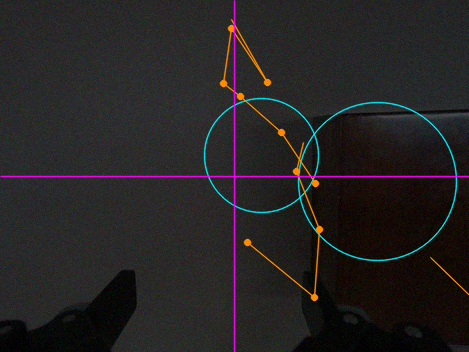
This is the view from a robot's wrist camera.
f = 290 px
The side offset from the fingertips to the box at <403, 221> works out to 0.241 metres to the right.
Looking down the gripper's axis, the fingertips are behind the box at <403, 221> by 0.226 metres.
